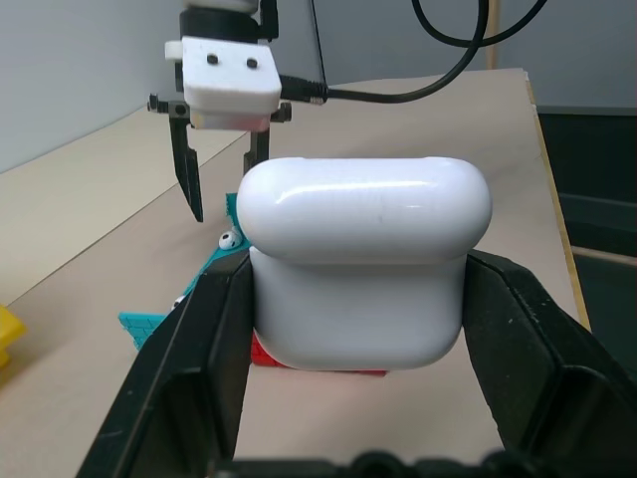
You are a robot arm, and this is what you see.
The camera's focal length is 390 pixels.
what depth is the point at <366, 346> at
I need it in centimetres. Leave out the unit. 8.9
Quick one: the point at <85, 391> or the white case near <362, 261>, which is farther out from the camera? point at <85, 391>
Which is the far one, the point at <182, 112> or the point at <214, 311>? point at <182, 112>
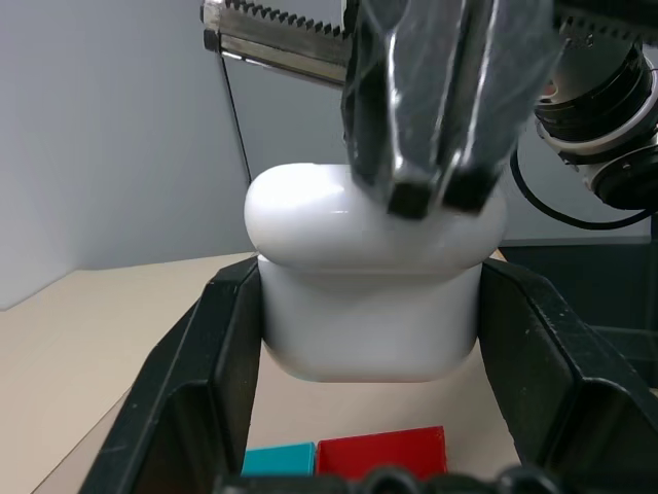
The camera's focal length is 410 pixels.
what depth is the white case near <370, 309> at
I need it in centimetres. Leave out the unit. 8.3
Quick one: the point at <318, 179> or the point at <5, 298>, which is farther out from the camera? point at <5, 298>
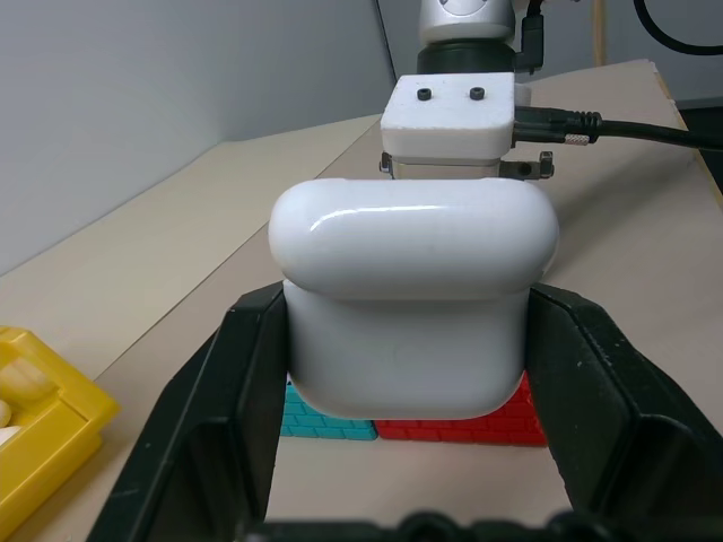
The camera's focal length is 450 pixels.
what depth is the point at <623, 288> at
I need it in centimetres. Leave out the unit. 22.9
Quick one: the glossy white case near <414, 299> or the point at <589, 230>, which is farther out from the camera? point at <589, 230>
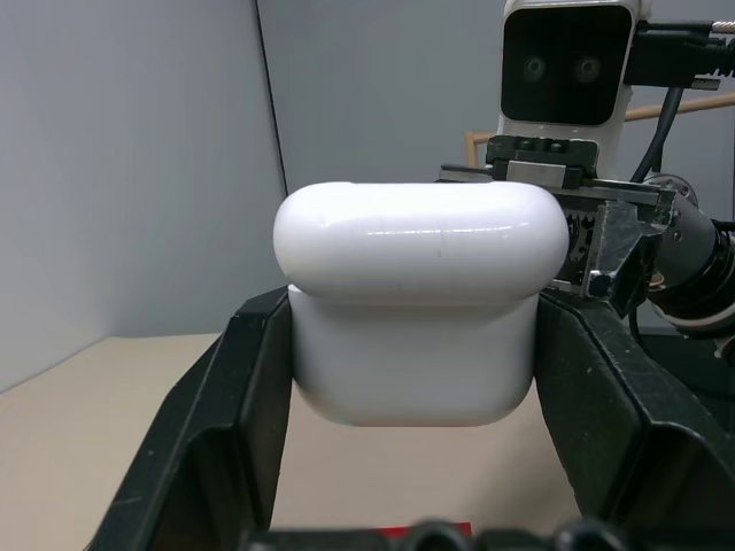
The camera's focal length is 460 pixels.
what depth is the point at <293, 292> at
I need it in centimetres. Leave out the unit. 8.8
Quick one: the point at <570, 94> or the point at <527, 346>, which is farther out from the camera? point at <570, 94>
